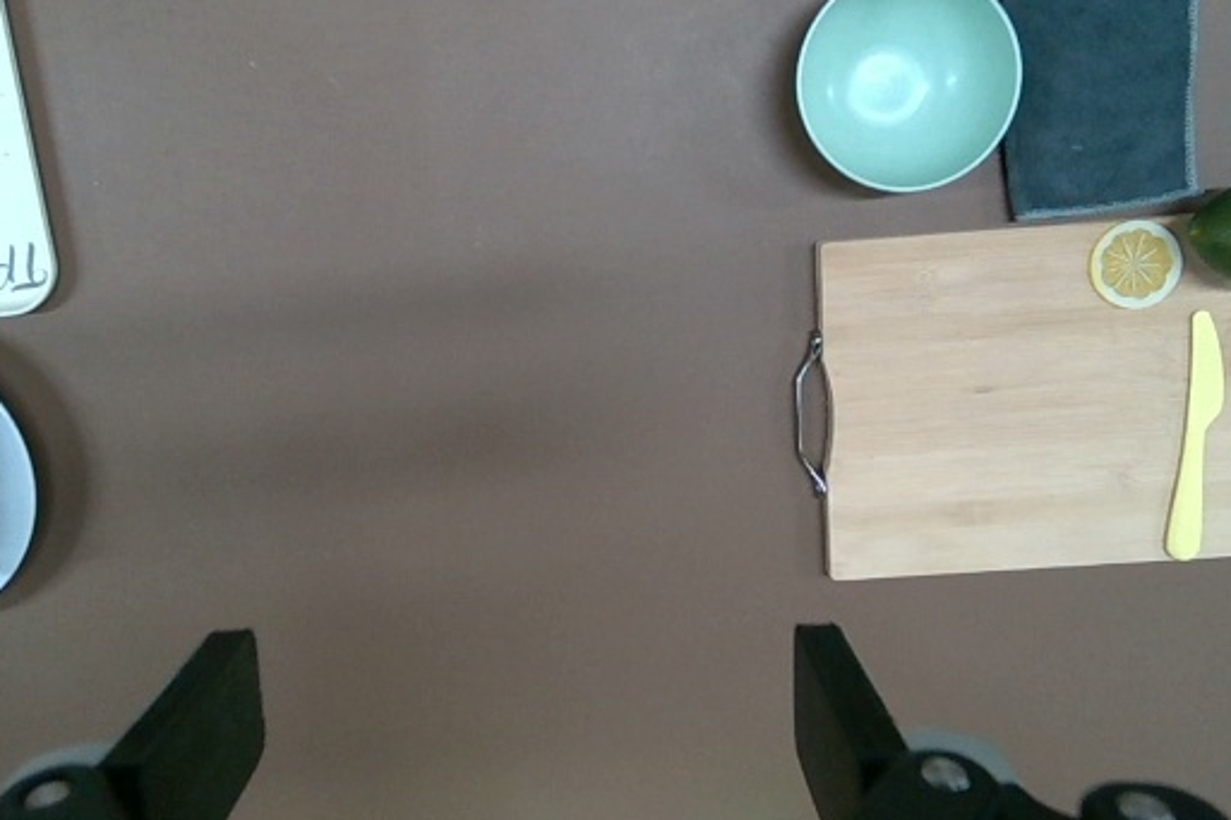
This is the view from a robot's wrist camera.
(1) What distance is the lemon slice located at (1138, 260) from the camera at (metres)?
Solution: approx. 0.599 m
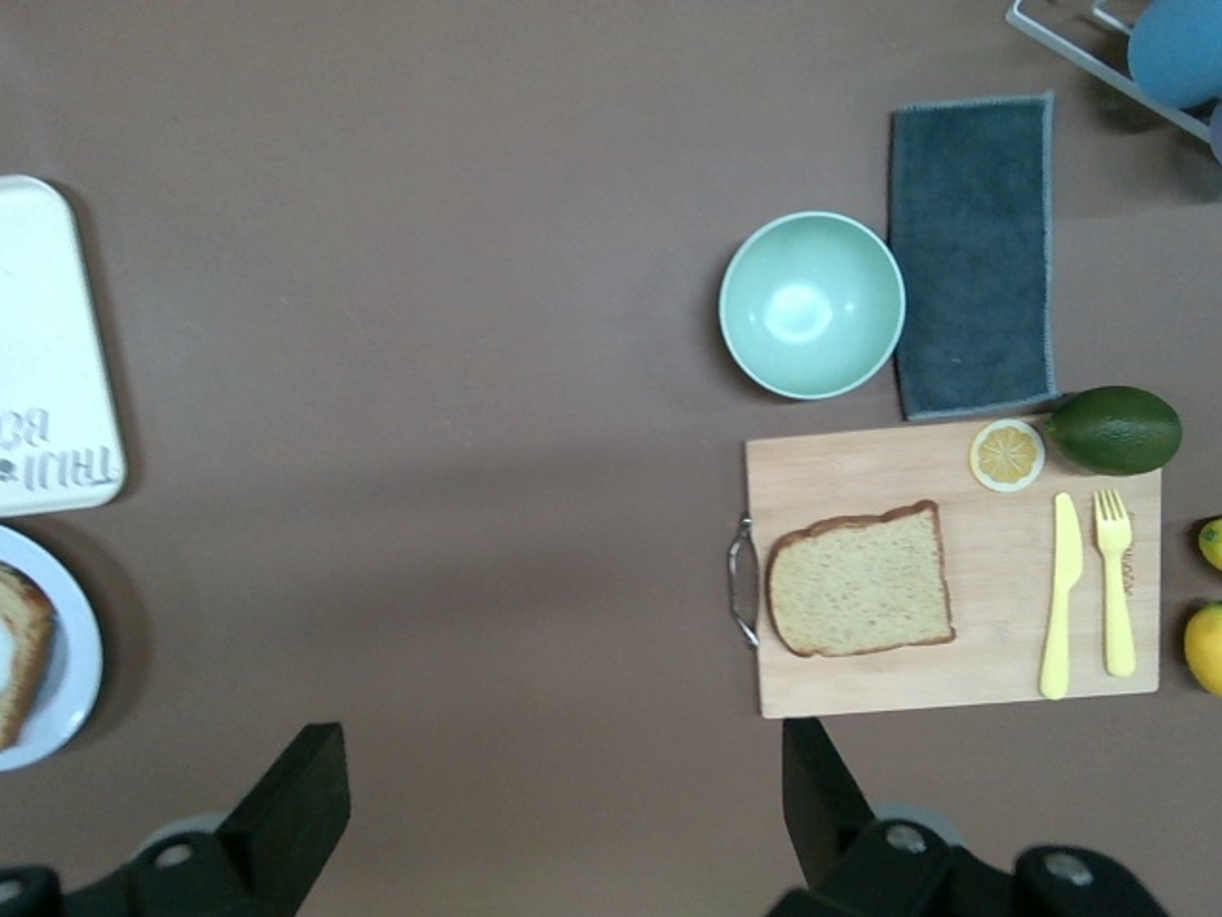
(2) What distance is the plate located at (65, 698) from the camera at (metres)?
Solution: approx. 0.614 m
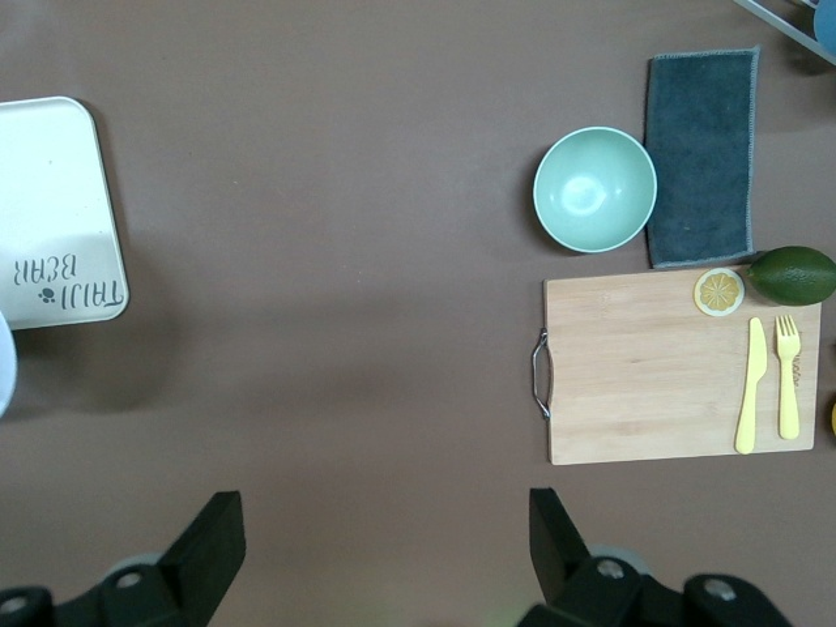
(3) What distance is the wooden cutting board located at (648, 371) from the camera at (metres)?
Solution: approx. 0.618 m
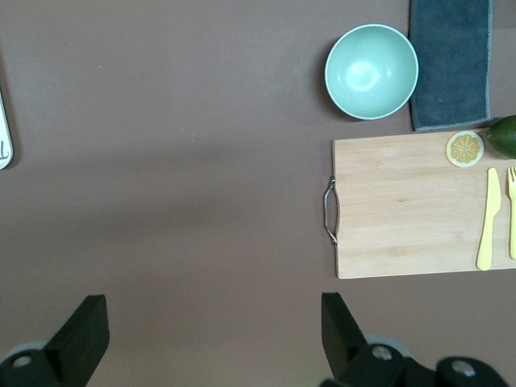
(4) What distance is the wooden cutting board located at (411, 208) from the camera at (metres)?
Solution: approx. 0.607 m
